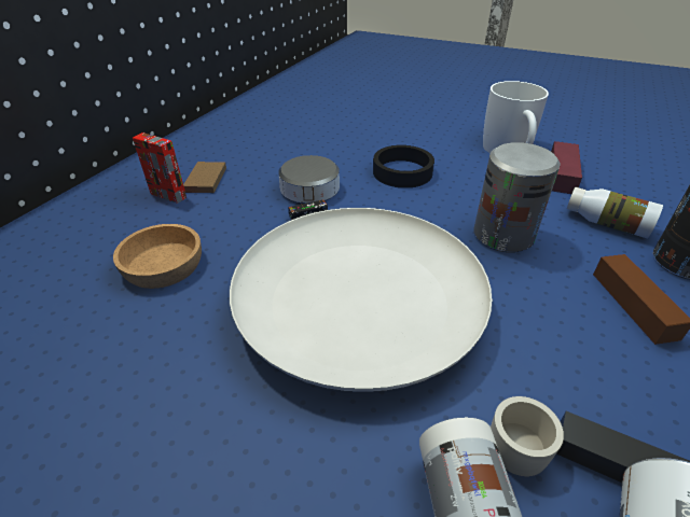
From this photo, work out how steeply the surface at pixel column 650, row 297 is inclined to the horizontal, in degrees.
1 degree
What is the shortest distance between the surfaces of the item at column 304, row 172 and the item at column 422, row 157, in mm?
59 mm
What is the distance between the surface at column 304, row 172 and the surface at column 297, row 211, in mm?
67 mm
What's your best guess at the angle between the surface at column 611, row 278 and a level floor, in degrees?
89 degrees
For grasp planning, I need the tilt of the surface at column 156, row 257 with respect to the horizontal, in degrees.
0 degrees
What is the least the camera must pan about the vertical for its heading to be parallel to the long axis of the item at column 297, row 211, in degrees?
68 degrees
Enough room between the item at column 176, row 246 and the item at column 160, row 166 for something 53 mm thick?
yes
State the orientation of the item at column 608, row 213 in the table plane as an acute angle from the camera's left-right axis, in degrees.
34 degrees
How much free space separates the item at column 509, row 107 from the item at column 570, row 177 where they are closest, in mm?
29 mm
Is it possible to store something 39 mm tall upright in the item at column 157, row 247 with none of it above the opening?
no
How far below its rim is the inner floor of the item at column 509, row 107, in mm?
87 mm
